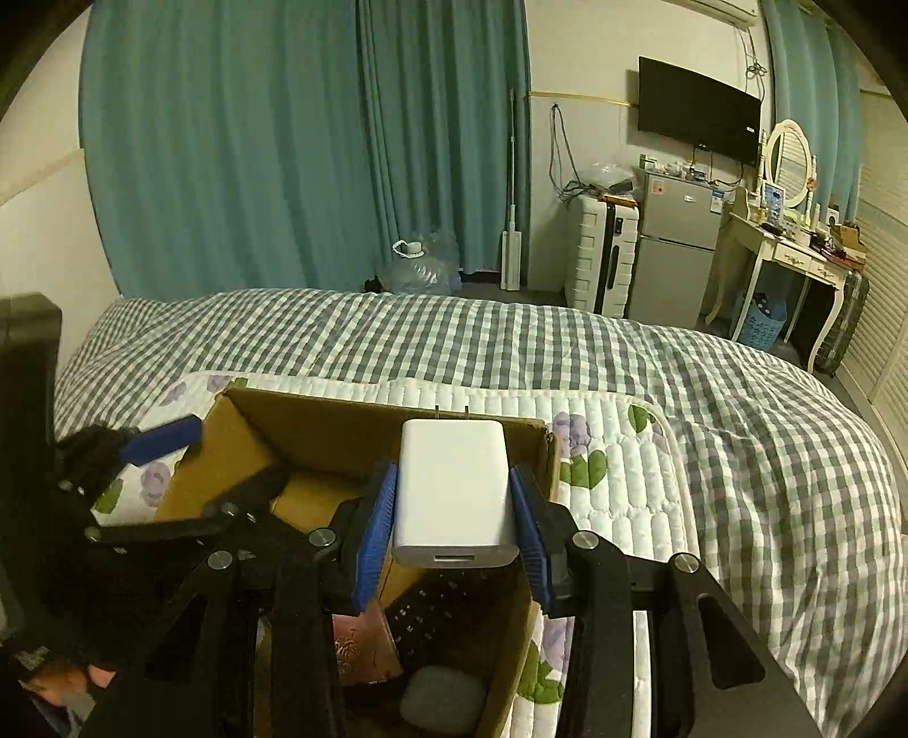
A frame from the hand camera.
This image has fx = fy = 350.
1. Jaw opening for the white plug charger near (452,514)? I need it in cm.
roughly 3.5 centimetres
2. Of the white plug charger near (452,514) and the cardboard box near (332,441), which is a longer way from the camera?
the cardboard box
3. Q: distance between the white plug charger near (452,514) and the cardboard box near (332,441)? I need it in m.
roughly 0.143 metres
